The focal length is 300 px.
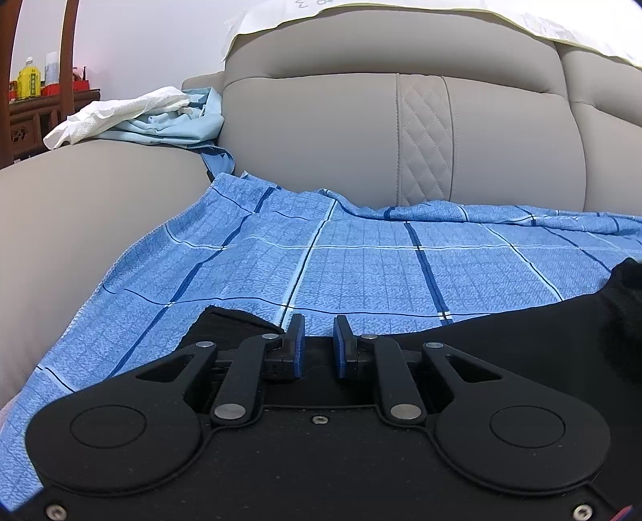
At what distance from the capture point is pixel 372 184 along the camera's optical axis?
0.429m

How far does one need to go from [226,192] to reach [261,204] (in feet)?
0.176

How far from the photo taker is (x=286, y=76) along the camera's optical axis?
18.57 inches

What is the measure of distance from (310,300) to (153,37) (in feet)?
3.701

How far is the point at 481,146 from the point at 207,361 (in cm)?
45.9

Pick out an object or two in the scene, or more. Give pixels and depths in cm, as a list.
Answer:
- grey sofa backrest (341, 136): 43.1 cm
- blue checked sheet (361, 273): 23.9 cm

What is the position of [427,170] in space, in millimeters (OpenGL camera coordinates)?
(159, 118, -409)

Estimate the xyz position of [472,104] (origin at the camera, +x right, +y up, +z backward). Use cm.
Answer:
(24.3, 23.3, -38.6)

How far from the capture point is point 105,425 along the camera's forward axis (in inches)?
1.73

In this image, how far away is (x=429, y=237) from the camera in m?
0.308

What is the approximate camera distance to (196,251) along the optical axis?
30.0 cm

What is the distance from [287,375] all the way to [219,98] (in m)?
0.588

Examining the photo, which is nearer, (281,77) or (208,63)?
(281,77)

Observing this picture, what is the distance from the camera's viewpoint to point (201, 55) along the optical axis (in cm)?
76.1

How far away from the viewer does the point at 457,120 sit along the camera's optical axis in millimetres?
390

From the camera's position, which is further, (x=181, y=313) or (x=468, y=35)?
(x=468, y=35)

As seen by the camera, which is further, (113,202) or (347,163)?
(347,163)

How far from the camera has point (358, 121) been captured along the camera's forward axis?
42.2cm
